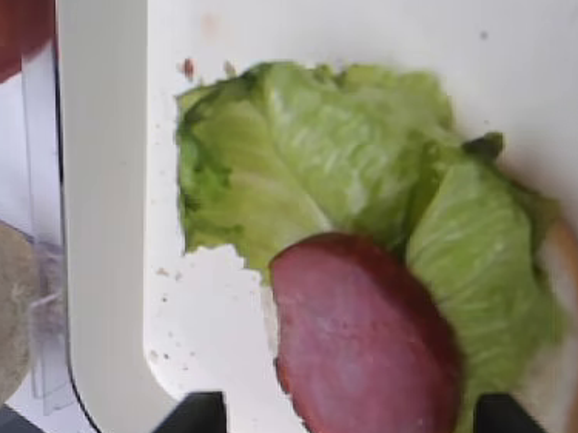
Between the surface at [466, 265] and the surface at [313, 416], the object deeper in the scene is the surface at [313, 416].
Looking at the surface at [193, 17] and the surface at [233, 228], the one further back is the surface at [193, 17].
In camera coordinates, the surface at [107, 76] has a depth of 22.0 cm.
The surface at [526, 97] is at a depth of 15.7 cm.
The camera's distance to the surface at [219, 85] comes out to 16.3 cm.
